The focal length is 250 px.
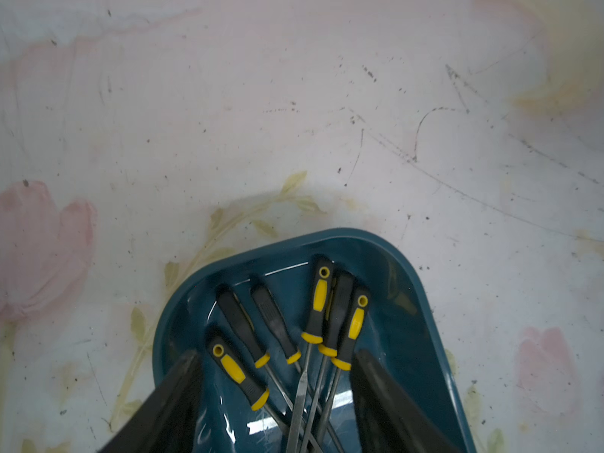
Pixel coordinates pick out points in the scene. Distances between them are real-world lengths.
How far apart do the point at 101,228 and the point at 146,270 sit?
0.171 feet

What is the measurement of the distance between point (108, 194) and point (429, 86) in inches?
12.39

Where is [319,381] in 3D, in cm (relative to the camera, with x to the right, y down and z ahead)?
(1.3, 11.5, 20.7)

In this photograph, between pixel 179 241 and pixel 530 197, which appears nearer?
pixel 179 241

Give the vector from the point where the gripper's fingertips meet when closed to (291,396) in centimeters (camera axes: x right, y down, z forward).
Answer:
(0.0, 7.9, 11.0)

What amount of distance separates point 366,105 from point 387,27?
85 millimetres

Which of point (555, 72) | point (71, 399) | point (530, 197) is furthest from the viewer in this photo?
point (555, 72)

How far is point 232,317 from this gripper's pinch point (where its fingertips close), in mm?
108

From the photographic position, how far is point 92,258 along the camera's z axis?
0.650ft

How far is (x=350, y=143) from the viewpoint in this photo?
0.792ft

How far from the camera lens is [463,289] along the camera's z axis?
0.239 metres

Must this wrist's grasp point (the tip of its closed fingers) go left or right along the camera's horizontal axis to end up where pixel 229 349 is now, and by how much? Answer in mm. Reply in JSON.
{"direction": "left", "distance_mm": 46}

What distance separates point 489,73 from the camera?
27.0 cm

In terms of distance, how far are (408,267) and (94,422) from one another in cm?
25.7

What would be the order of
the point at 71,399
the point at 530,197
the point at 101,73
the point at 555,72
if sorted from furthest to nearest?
the point at 555,72, the point at 530,197, the point at 101,73, the point at 71,399

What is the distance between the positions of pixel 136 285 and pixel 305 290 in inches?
5.61

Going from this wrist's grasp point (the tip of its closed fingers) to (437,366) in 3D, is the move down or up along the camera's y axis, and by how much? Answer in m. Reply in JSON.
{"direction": "down", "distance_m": 0.029}

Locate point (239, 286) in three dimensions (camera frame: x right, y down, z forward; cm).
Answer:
(-5.3, 4.7, 20.8)

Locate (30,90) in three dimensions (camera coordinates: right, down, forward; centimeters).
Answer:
(-25.0, -11.7, 20.6)

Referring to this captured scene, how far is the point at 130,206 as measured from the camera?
207 millimetres

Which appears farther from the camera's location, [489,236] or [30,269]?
[489,236]

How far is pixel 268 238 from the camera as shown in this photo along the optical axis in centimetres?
22.1

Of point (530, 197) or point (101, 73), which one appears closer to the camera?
point (101, 73)

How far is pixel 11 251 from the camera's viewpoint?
0.189 m

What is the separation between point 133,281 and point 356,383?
19.3cm

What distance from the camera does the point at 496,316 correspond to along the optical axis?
240 mm

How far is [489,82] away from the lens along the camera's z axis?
26.9 cm
